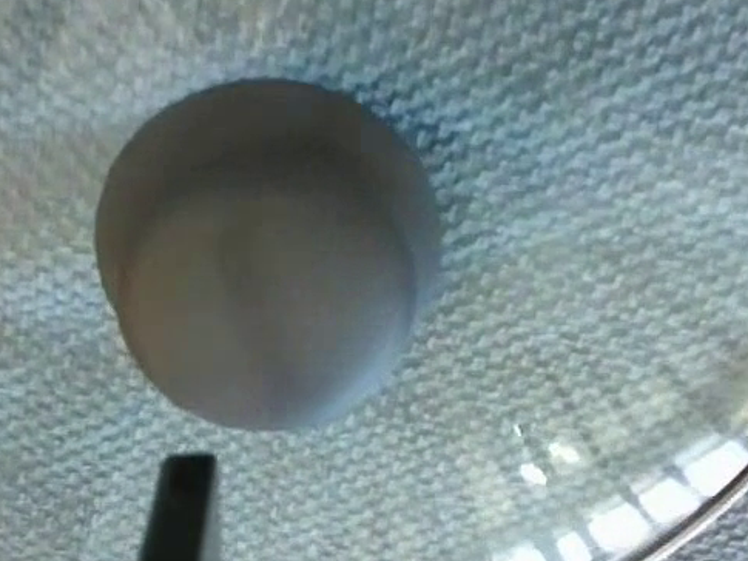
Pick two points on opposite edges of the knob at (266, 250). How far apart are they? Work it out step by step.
Real span ≈ 6.2 cm
Edges: (266, 79), (266, 432)
Apparent span = 432 − 79 = 353 px
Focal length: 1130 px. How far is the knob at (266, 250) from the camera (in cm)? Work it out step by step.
Depth = focal length × real span / apparent span = 1130 × 6.2 / 353 = 19.8 cm
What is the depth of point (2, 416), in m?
0.264
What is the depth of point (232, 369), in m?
0.194
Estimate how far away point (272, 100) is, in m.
0.197
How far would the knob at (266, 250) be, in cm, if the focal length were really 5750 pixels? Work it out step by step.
Depth = focal length × real span / apparent span = 5750 × 6.2 / 353 = 101.0 cm
